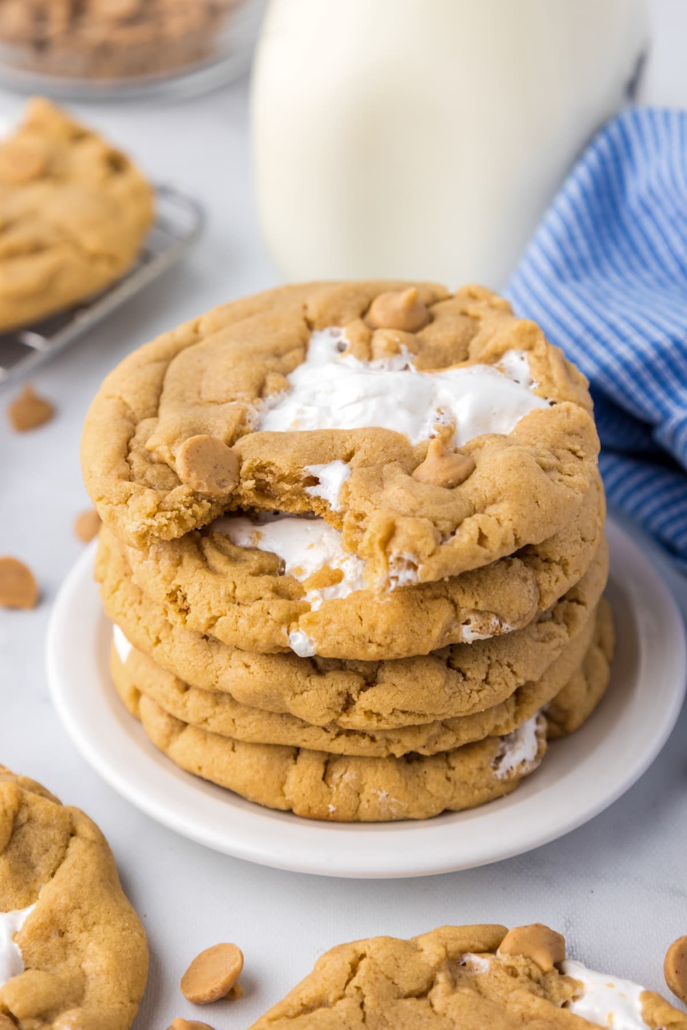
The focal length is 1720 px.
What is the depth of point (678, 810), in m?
0.332
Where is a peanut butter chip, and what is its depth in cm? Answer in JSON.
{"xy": [536, 945], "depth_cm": 29.1}
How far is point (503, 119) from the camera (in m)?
0.386
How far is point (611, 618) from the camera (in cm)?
34.8
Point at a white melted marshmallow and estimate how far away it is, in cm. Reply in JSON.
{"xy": [399, 395], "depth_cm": 30.9}
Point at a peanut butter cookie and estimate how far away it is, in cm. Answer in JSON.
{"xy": [349, 426], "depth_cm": 30.6}
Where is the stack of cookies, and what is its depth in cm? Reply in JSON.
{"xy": [354, 545], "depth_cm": 28.7}
